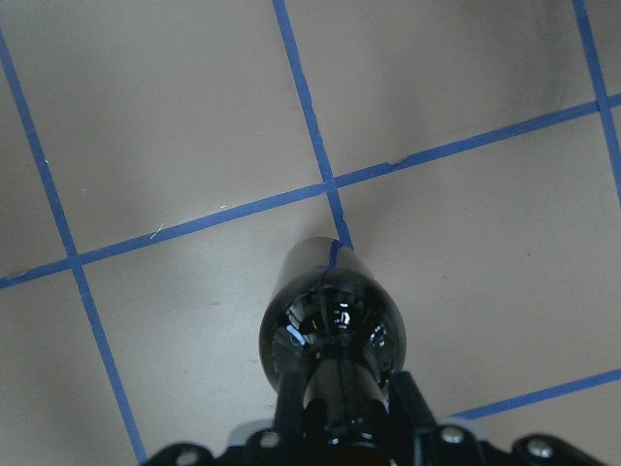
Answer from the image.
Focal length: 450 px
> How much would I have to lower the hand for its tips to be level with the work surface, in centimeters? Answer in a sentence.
The tool tip's height over the work surface is 24.2 cm.
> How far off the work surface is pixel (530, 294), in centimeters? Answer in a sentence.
Pixel (530, 294) is 0.0 cm above the work surface.
